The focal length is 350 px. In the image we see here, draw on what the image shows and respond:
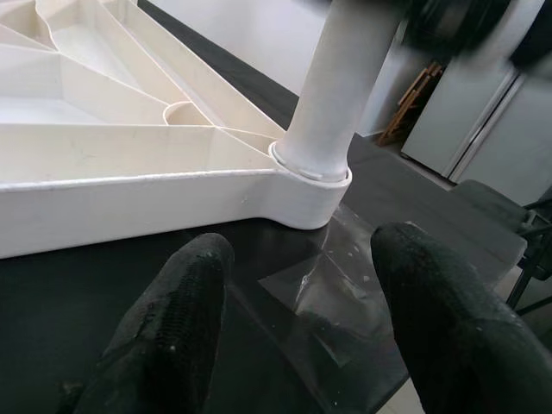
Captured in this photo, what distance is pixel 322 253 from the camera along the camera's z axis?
0.723 feet

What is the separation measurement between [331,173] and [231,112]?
11.6 centimetres

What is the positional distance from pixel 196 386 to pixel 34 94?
268 millimetres

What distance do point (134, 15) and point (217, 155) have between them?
309 mm

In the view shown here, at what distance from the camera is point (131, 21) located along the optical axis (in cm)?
42.9

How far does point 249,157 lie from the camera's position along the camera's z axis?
22.1 cm

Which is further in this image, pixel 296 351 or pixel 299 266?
pixel 299 266

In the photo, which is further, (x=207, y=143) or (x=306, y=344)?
(x=207, y=143)

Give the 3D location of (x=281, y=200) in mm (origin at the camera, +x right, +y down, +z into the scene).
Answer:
(2, -3, 213)

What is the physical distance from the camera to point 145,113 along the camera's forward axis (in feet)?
0.799

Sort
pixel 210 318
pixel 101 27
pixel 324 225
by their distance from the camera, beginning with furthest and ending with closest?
pixel 101 27 > pixel 324 225 > pixel 210 318

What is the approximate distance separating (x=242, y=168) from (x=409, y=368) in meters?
0.163

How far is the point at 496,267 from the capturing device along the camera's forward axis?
11.02 inches

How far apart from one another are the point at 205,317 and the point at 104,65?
34.0 cm

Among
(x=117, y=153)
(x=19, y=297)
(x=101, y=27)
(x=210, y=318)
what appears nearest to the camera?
(x=210, y=318)

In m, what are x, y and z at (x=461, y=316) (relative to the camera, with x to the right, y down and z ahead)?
(0.032, 0.019, 0.062)

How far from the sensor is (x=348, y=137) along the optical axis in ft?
0.669

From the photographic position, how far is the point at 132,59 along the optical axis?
33.3 cm

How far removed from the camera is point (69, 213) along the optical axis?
0.147 m

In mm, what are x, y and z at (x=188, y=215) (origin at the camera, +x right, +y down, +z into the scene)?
(-47, 5, 186)

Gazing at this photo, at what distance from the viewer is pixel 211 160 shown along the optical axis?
227 millimetres

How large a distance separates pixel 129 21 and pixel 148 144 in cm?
31.9

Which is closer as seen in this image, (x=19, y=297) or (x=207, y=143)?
(x=19, y=297)
